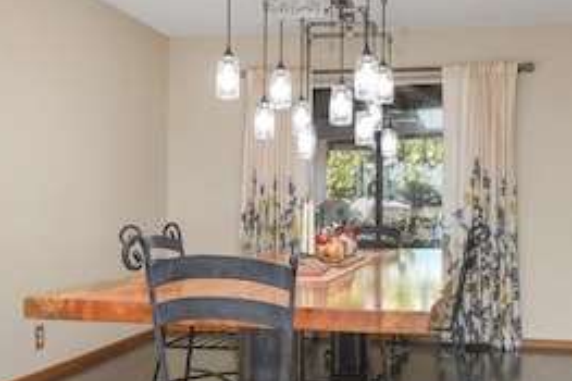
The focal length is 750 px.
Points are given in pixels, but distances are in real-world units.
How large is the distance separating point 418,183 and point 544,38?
1466mm

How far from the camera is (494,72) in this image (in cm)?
570

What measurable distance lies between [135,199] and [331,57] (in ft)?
6.36

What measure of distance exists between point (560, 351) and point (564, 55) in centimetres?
223

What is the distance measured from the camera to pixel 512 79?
5.67 m

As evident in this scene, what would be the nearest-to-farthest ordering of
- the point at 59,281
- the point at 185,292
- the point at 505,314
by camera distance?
the point at 185,292 < the point at 59,281 < the point at 505,314

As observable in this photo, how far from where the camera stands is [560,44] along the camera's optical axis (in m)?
5.71

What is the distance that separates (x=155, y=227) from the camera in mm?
6240

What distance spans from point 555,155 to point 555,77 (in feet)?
1.96

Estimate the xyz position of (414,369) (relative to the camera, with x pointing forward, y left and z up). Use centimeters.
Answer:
(493, -86, -119)

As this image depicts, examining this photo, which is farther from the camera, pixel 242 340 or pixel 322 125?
pixel 322 125

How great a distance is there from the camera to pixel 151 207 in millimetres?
6120

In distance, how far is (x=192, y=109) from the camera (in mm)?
6387

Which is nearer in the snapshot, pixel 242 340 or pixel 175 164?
pixel 242 340

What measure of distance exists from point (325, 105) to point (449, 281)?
3.29 m

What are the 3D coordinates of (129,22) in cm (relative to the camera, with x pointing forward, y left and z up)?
(572, 119, 127)

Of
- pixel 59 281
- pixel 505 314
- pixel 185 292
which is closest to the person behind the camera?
pixel 185 292

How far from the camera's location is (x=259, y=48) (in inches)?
245

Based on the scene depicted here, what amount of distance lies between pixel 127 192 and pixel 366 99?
2.94 metres

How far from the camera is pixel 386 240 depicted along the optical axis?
17.5 feet

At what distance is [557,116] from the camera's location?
18.7ft

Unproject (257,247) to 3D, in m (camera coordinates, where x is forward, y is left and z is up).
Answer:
(6.17, 0.23, -0.47)
